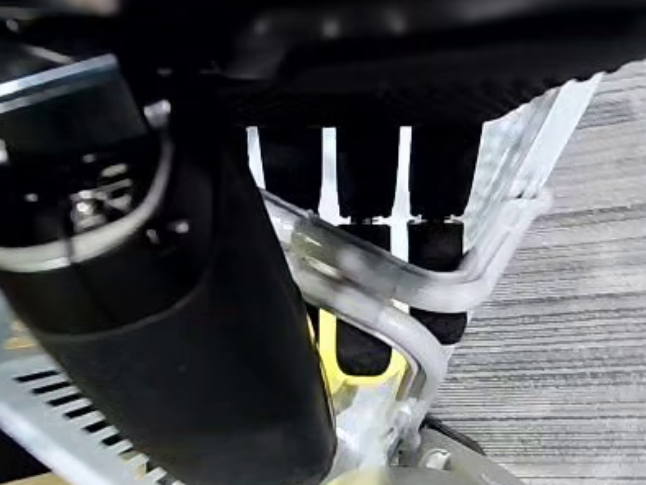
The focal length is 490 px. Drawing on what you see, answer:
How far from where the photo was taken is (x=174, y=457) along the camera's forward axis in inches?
3.15

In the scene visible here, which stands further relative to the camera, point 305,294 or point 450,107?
point 305,294

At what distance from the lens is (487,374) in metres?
0.59

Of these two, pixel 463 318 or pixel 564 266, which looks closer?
pixel 463 318

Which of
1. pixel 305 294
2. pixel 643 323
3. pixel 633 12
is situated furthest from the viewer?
pixel 643 323

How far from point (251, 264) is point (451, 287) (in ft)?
0.19

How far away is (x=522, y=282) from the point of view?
612mm

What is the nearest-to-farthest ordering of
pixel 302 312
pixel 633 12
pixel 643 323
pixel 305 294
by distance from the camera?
1. pixel 633 12
2. pixel 302 312
3. pixel 305 294
4. pixel 643 323

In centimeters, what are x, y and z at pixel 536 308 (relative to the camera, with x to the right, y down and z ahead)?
(26.3, 8.2, 60.0)

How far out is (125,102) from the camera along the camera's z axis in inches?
2.14

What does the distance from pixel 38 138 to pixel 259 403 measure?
46 millimetres

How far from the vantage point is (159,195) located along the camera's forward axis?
0.05 m

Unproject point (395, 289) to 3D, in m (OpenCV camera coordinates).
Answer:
(0.016, 0.010, 0.105)

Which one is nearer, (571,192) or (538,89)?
(538,89)

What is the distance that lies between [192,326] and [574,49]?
2.14 inches

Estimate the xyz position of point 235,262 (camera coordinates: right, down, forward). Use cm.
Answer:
(-1.1, 0.3, 6.1)

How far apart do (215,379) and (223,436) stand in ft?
0.05

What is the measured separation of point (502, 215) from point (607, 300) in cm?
53.3

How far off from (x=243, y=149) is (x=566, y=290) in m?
0.62

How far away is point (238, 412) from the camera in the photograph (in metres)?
0.07

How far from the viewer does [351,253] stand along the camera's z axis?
0.339 ft

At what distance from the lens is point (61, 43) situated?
2.09 inches

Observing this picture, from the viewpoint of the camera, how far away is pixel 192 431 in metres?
0.07
